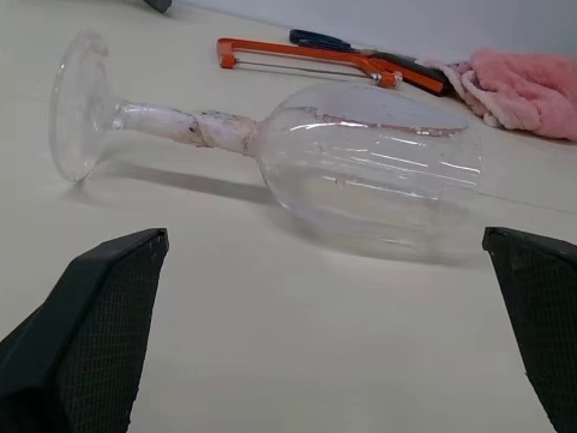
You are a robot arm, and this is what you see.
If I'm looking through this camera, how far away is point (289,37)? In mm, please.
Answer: Point (289,37) lies at roughly 550 mm from the camera.
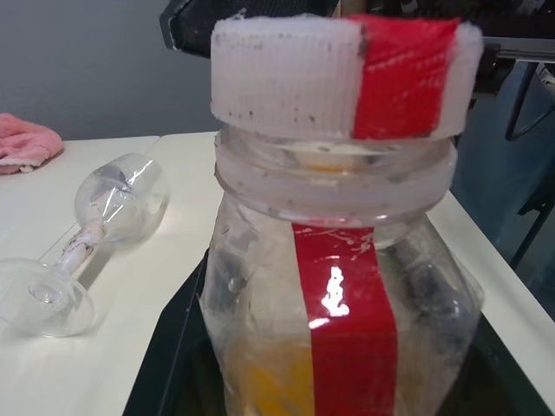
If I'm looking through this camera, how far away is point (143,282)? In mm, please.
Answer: Point (143,282) lies at roughly 277 mm from the camera.
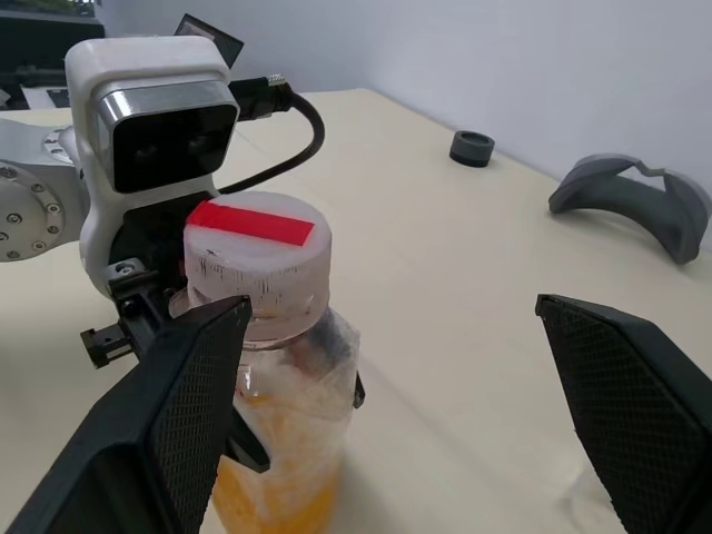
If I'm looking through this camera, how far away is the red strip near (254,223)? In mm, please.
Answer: The red strip near (254,223) lies at roughly 129 mm from the camera.
